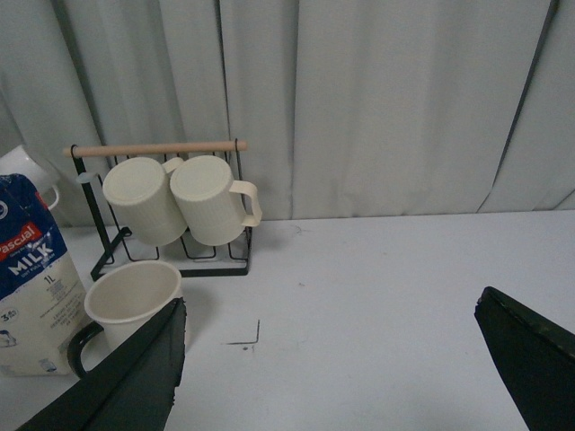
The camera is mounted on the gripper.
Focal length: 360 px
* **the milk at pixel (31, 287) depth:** 31.3 cm.
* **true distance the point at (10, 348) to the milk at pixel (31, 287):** 7.8 cm.
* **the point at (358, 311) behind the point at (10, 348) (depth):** 11.2 cm.
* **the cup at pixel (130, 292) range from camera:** 40.8 cm.
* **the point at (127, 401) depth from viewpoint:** 7.0 cm.
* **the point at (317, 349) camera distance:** 40.1 cm.
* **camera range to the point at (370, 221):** 63.5 cm.
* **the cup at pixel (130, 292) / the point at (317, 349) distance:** 22.2 cm.
